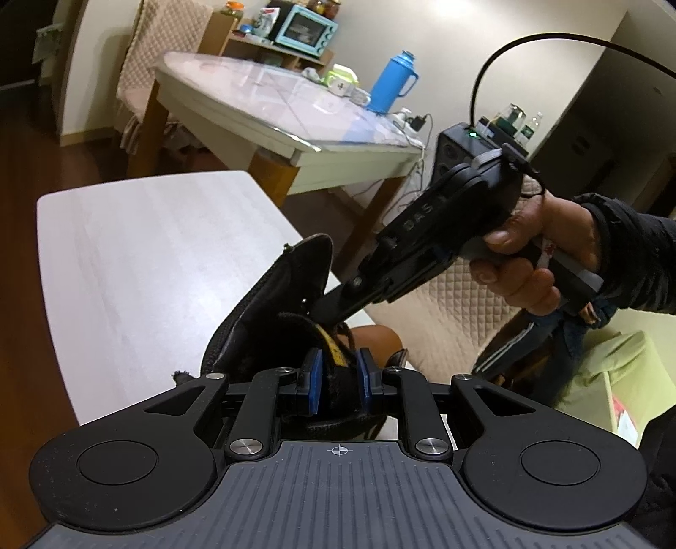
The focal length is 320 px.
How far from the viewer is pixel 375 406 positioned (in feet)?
0.305

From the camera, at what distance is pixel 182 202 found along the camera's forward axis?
0.424 meters

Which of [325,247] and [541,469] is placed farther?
[325,247]

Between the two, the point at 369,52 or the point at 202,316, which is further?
the point at 369,52

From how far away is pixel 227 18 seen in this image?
3.797ft

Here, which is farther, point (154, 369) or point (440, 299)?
point (440, 299)

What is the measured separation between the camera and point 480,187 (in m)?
0.179

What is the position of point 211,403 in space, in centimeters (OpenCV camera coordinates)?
(-3.2, 3.3, 7.5)

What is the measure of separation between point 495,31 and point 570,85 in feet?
1.626

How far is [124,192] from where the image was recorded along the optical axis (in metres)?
0.373

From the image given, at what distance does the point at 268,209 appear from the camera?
0.517 metres

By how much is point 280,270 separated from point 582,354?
1970 mm

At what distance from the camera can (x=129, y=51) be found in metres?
0.976

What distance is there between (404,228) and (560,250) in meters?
0.120

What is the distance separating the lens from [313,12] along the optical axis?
4.820 ft

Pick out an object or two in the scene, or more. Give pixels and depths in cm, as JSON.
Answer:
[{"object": "blue flask", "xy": [390, 82], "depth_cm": 120.8}, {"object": "larger table", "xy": [295, 113], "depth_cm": 71.4}]

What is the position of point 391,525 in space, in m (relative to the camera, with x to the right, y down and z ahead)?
(0.009, 0.040, 0.039)

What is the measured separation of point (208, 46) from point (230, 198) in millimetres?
1440
